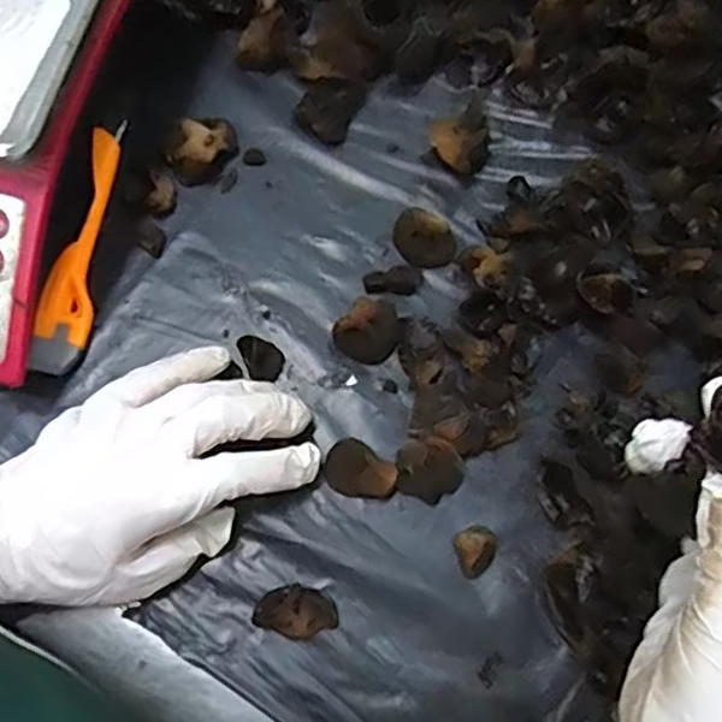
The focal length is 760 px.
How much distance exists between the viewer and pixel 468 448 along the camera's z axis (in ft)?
1.261

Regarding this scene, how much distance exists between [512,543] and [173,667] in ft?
0.583

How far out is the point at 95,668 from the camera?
36.5 cm

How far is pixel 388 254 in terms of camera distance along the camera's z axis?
0.425 metres

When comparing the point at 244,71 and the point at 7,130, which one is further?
the point at 244,71

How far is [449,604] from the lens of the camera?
37.5 centimetres

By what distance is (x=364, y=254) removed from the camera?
1.397 ft

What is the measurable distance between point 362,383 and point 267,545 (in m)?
0.098

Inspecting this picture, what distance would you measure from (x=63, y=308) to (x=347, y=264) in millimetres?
153

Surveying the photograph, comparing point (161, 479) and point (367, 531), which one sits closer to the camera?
point (161, 479)

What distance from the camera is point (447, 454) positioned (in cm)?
38.1

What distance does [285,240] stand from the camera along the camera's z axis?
42.6 cm

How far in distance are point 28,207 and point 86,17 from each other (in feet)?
0.295

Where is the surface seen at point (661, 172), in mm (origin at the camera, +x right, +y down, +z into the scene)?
(172, -108, 432)

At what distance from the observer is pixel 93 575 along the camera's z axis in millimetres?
333

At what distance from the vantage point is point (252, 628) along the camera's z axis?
370 millimetres

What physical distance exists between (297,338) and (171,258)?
8.5cm

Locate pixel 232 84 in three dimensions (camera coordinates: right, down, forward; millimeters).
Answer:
(-76, -164, 449)

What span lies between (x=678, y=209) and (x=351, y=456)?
0.237 meters

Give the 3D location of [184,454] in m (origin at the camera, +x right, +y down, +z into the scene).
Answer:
(-0.079, 0.042, 0.338)

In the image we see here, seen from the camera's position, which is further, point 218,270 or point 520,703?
point 218,270

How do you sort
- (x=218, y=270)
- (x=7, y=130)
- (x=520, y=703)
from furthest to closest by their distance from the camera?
(x=218, y=270) → (x=520, y=703) → (x=7, y=130)

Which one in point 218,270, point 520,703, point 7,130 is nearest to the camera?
point 7,130
